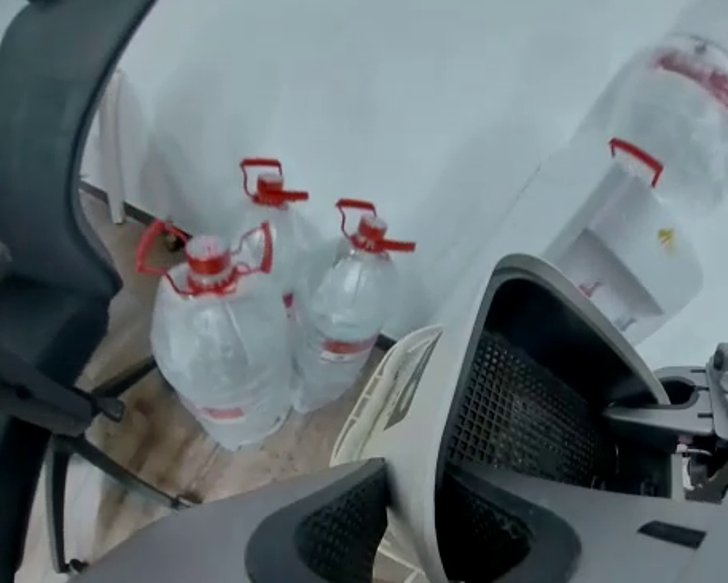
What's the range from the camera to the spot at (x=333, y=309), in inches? 22.2
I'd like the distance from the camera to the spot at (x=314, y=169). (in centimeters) 67.4
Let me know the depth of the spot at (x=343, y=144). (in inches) 23.9
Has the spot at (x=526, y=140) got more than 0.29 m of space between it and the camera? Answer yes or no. yes
